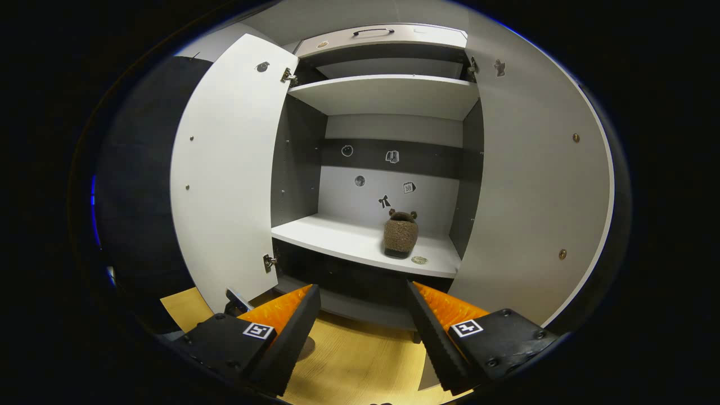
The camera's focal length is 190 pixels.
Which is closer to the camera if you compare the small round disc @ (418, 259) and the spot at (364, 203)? the small round disc @ (418, 259)
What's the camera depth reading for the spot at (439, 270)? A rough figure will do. 312 millimeters
